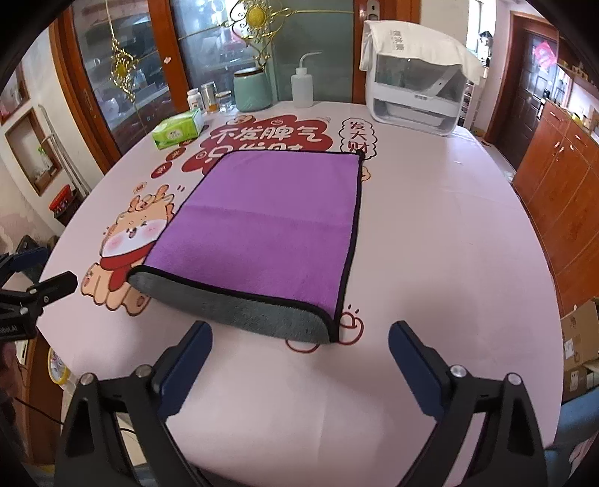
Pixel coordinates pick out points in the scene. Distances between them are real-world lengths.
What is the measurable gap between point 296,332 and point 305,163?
0.301m

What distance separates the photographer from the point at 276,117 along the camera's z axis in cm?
54.9

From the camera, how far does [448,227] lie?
30.1 cm

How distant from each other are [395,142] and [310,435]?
0.555 meters

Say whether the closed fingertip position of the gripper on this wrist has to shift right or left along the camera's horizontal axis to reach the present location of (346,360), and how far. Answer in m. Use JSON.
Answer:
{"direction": "right", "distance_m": 0.046}

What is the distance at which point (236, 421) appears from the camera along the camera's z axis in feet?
0.602

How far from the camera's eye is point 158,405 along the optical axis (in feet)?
0.180

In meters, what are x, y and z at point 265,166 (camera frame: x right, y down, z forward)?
(-0.064, -0.167, 0.396)

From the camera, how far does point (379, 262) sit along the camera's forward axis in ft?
0.905

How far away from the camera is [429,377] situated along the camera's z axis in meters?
0.067

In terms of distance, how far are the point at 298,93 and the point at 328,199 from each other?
0.448 meters

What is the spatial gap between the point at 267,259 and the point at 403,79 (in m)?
0.543

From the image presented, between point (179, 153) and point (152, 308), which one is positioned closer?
point (152, 308)

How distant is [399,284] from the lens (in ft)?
0.843

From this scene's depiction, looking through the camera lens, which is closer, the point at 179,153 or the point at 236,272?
the point at 236,272

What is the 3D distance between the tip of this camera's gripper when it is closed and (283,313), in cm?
10.1

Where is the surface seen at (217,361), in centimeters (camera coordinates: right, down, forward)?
(-9.0, 11.3, 22.0)

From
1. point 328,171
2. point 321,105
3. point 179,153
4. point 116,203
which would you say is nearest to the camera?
point 328,171

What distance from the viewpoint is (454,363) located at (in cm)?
19.6

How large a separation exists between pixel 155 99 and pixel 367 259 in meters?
1.907

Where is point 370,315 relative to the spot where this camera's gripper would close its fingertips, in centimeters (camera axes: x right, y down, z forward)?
(7.7, 2.8, 11.1)

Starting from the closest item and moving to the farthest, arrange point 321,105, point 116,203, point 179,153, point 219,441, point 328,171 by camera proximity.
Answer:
1. point 219,441
2. point 328,171
3. point 116,203
4. point 179,153
5. point 321,105

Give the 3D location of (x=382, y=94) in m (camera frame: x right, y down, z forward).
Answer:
(0.198, -0.394, 0.423)

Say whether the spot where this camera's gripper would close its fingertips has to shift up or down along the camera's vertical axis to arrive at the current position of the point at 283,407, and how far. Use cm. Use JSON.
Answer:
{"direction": "down", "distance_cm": 11.2}

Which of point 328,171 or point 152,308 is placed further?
point 328,171

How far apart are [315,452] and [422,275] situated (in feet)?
0.784

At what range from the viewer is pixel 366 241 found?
11.59 inches
